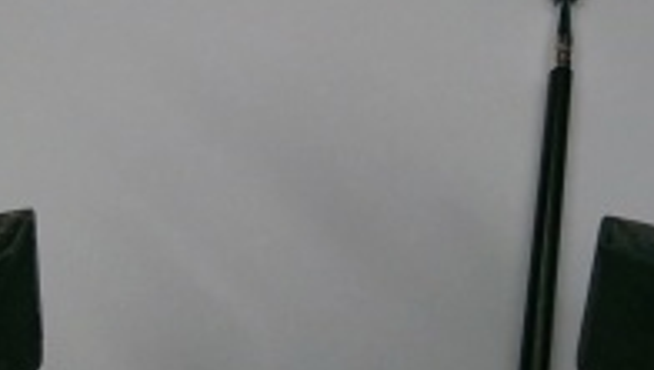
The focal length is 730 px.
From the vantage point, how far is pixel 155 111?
0.627 feet

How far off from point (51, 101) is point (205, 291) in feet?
0.248

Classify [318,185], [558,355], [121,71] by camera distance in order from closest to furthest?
1. [558,355]
2. [318,185]
3. [121,71]

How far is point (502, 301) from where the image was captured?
15.9cm

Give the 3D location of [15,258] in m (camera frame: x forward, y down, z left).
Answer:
(0.083, 0.009, 0.037)

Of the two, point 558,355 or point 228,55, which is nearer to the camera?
point 558,355

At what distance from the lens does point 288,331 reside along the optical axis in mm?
155

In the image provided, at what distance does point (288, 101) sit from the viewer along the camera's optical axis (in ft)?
0.633

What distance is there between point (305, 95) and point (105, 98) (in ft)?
0.180

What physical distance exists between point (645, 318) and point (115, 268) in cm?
11.4

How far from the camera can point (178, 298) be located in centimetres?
15.9

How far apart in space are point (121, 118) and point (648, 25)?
14.5 centimetres

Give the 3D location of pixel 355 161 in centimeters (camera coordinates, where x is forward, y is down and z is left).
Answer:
(18.1, -0.6, -0.6)

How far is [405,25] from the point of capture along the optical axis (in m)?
0.209

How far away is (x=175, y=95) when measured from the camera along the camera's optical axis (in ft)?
0.637

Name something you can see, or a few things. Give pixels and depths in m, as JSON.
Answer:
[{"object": "thin black wand brush", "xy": [542, 248], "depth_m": 0.165}]

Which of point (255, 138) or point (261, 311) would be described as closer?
point (261, 311)

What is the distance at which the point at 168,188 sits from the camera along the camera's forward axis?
0.177 metres
